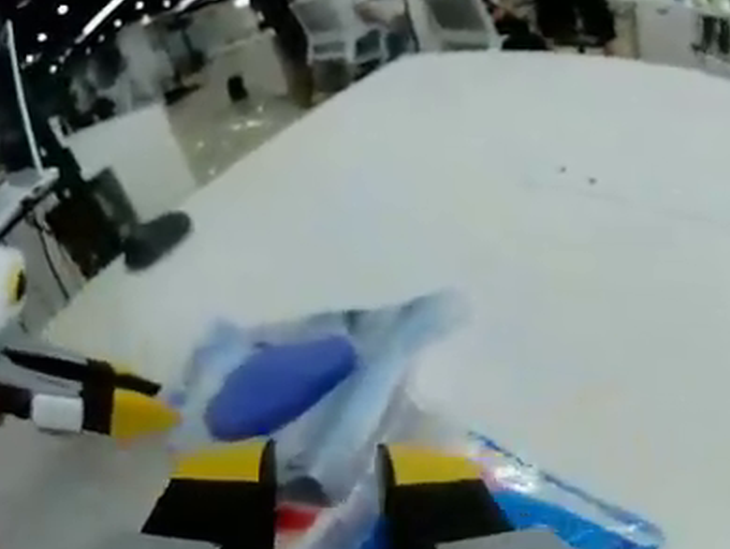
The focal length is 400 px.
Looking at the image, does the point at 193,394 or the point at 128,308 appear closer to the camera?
the point at 193,394

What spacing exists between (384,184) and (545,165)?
176 mm

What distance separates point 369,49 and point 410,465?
2941mm

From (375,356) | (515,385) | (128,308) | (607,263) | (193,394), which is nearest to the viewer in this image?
(375,356)

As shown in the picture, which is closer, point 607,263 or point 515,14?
point 607,263

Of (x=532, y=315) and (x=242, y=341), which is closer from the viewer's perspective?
(x=532, y=315)

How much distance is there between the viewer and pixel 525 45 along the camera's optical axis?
1853 mm

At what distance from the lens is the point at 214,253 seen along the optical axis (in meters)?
0.396

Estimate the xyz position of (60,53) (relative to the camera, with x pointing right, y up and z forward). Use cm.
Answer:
(-353.8, 267.3, 313.6)

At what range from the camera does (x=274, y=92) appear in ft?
13.487

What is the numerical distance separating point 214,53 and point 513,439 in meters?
5.484

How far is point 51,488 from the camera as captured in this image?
0.664ft

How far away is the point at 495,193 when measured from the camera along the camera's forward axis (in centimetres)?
35.9

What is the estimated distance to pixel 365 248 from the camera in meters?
0.341

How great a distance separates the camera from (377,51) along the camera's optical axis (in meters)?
2.577

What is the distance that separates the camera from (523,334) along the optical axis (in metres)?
0.235

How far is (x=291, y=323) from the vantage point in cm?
28.3

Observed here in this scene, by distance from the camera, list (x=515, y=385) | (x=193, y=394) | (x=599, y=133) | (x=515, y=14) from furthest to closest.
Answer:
(x=515, y=14), (x=599, y=133), (x=193, y=394), (x=515, y=385)

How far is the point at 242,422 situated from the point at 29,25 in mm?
5372

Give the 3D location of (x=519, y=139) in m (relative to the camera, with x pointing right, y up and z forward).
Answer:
(0.189, 0.160, 0.435)

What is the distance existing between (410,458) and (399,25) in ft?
11.504

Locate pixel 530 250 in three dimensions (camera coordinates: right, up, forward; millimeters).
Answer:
(130, 19, 292)

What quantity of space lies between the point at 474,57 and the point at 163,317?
0.831m
